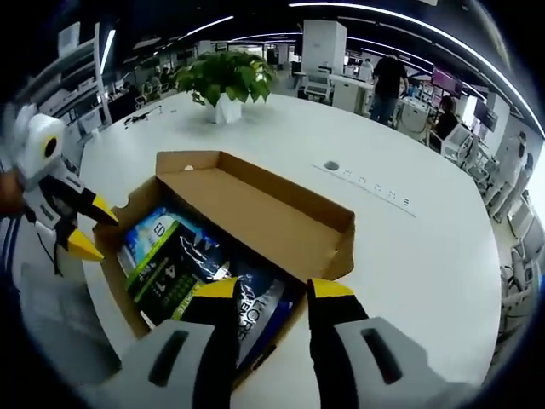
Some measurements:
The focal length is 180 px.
Measure the straight-line distance from the spot at (353, 64) to the spot at (351, 169).
a: 587 cm
b: 1114 cm
c: 2116 cm
d: 4020 cm

a: 587 cm

The spot at (268, 254) and the spot at (199, 171): distance?
a: 43 cm
b: 24 cm

b: 24 cm

Assess if the spot at (125, 131) is at a larger distance from the camera than the spot at (268, 254).
a: Yes
b: No

a: Yes

Between the spot at (189, 68) and the spot at (306, 77), how far is it?
a: 80 cm
b: 154 cm
c: 569 cm
d: 296 cm

d: 296 cm

Taking the spot at (199, 171) as the closer one, how much farther is the spot at (306, 77)?
a: 232 cm
b: 114 cm
c: 472 cm

a: 232 cm

What's the camera's distance to the spot at (351, 169)?
a: 60 cm
b: 43 cm

b: 43 cm

Is the spot at (189, 68) farther from the camera than the spot at (353, 64)?
a: No
b: Yes

a: No

